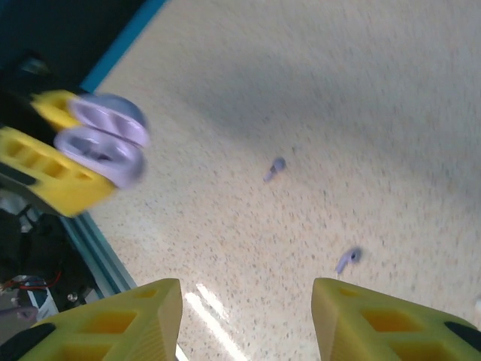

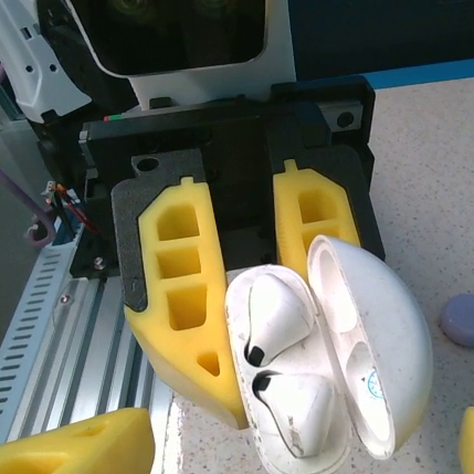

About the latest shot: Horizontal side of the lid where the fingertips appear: left
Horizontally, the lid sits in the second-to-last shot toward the left.
